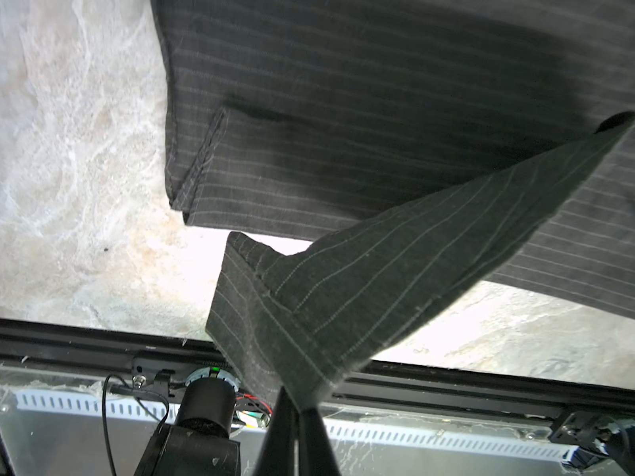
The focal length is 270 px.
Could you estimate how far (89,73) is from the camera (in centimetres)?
20.5

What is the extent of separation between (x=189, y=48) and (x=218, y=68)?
2.5 centimetres

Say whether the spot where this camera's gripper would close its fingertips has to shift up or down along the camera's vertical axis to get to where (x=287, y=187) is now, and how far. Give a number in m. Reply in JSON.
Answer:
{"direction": "up", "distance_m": 0.098}

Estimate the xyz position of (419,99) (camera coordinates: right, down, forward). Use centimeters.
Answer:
(8.7, -11.2, 24.3)

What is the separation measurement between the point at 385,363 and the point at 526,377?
0.21 m

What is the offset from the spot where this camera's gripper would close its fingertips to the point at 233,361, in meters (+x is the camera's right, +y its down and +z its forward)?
(-0.036, 0.010, 0.048)

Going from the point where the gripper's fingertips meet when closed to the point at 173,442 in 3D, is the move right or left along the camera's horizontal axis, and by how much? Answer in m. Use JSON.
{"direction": "left", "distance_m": 0.118}

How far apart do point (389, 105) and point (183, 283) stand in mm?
264

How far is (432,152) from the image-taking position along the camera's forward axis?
0.26 m

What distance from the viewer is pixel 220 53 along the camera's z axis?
213mm

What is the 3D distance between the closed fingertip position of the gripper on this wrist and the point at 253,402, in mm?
299

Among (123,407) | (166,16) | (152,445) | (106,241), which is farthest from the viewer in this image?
(123,407)

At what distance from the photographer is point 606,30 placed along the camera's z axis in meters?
0.25

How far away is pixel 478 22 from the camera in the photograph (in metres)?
0.23

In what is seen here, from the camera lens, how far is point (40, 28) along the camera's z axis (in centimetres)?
19.1

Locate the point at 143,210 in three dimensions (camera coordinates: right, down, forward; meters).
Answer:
(-0.174, -0.025, 0.249)

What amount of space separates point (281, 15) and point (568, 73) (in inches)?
9.80

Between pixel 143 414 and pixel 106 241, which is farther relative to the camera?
pixel 143 414

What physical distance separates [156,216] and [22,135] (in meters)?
0.12

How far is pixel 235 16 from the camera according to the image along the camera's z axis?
0.21 m

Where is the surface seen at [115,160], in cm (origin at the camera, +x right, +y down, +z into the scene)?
(-18.8, -6.7, 23.1)

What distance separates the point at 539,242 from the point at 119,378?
51.2 cm

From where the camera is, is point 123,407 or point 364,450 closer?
point 123,407

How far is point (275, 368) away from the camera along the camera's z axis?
0.09 meters

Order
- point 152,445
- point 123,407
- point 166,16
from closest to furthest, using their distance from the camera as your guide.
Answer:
point 166,16 → point 152,445 → point 123,407

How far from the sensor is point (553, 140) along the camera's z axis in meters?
0.27

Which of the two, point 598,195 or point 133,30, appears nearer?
point 133,30
